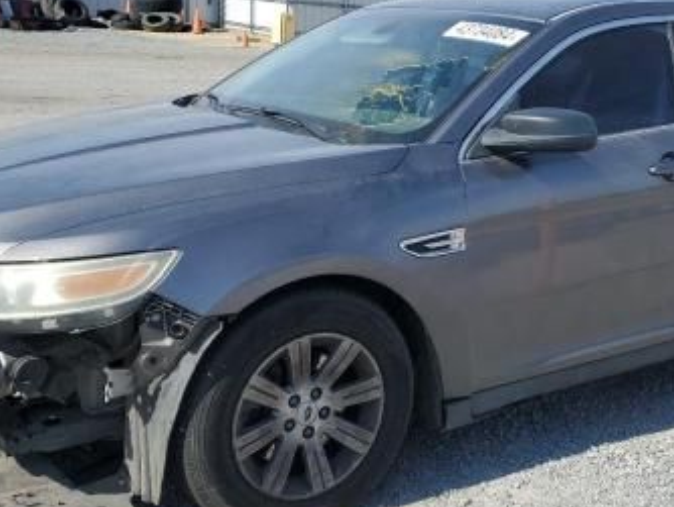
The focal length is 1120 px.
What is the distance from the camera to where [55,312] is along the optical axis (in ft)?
10.6

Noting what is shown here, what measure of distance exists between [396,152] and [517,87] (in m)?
0.59

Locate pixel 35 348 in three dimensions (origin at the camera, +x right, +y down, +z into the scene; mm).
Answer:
(-866, 275, 3317)

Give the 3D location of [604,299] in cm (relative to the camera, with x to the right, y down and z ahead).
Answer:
(103, 18, 423)

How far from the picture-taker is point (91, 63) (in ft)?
74.7

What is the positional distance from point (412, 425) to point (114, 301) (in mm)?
1620

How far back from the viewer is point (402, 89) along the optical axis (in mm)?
4224

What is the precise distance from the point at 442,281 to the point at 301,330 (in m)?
0.55

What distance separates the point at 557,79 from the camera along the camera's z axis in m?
4.20

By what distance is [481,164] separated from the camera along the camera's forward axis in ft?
12.8

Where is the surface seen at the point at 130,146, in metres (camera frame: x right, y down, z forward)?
(-0.72, -0.37, 4.02)

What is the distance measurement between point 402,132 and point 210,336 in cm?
107

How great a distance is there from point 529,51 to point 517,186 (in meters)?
0.57

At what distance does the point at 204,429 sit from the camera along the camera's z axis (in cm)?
342

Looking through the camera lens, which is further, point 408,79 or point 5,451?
point 408,79

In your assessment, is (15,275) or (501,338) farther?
(501,338)

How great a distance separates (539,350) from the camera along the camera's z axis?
4.11m

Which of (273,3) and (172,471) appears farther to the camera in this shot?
(273,3)

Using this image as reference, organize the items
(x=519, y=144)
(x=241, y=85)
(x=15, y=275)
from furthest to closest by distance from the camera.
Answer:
(x=241, y=85), (x=519, y=144), (x=15, y=275)

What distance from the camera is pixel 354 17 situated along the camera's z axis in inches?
201

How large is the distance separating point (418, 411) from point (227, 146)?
1.15 metres

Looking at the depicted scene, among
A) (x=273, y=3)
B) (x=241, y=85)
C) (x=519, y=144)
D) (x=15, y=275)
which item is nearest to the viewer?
(x=15, y=275)

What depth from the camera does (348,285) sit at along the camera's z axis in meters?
3.68
